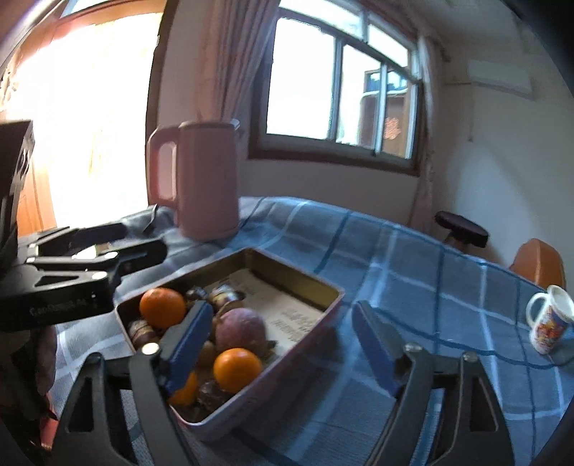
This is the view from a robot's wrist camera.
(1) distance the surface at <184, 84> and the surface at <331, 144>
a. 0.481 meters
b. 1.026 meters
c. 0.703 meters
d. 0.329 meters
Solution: b. 1.026 meters
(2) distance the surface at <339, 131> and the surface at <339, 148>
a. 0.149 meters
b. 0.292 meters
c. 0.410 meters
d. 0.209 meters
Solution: a. 0.149 meters
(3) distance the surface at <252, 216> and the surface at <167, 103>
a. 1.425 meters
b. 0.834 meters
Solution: b. 0.834 meters
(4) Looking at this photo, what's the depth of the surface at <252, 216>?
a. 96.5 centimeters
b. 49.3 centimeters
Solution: b. 49.3 centimeters
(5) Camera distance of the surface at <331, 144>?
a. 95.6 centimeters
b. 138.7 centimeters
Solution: b. 138.7 centimeters
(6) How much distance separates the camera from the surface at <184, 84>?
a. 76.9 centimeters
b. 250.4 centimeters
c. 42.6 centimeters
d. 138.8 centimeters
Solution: a. 76.9 centimeters
